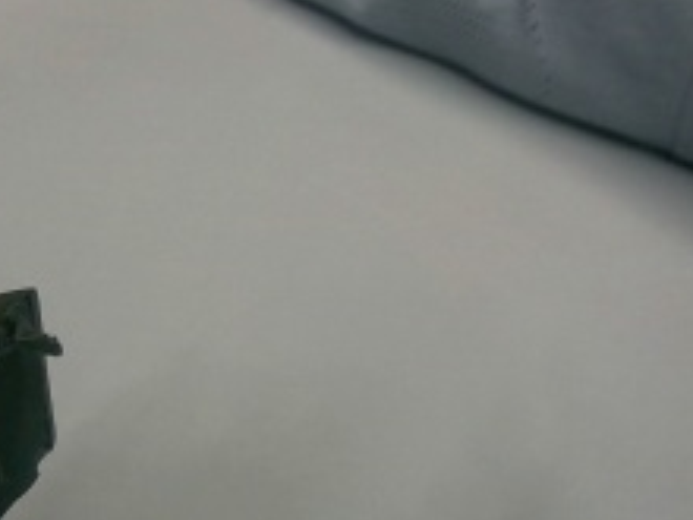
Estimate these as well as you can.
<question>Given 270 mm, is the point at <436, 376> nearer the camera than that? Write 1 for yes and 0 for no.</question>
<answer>1</answer>
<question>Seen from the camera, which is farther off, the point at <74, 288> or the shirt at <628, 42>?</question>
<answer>The shirt at <628, 42>.</answer>
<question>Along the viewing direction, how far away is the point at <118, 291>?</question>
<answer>198 mm.</answer>
